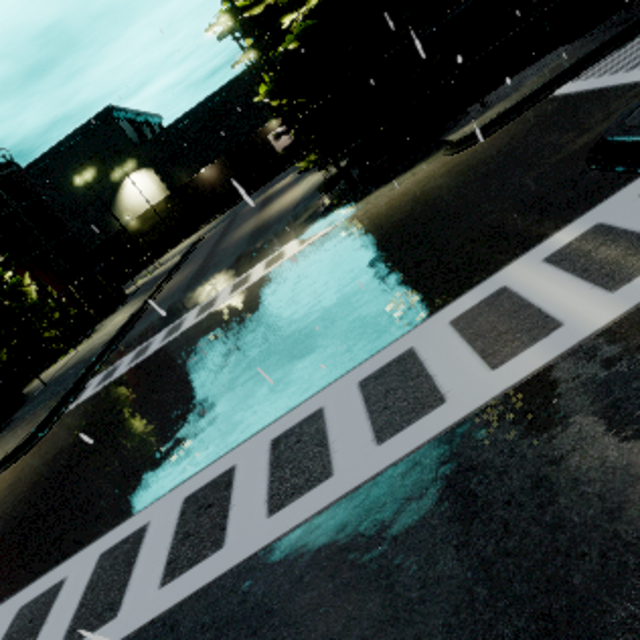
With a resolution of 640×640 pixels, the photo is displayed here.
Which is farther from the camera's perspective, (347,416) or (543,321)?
(347,416)

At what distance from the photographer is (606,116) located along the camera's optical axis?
12.0m

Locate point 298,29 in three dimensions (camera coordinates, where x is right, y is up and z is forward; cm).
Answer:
(-56, 860, 1995)

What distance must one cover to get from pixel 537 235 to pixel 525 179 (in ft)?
10.5

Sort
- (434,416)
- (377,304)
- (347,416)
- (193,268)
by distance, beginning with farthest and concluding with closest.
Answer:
1. (193,268)
2. (377,304)
3. (347,416)
4. (434,416)

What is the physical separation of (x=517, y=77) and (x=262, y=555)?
19955 mm

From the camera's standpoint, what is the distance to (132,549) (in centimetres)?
825

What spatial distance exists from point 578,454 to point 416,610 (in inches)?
63.8

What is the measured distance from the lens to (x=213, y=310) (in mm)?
20779

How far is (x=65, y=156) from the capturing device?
74526 mm

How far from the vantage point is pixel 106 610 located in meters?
7.23

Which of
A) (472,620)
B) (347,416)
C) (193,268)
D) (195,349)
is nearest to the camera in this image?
(472,620)

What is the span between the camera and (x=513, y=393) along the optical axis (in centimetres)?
583

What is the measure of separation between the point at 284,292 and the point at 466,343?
937cm

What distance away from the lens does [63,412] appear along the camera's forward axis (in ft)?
71.2

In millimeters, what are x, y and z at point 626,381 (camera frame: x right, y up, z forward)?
(2435, -494, 4954)

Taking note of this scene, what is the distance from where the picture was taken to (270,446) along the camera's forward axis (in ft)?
27.4

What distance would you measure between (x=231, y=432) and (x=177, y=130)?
6988cm

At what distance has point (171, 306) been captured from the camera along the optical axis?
2903 cm

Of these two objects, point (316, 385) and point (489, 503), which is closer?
point (489, 503)

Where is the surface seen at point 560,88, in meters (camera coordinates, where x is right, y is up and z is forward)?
(6.36, 6.07, 17.06)

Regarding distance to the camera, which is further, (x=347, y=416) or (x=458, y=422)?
(x=347, y=416)

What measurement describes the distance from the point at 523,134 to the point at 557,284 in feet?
29.3
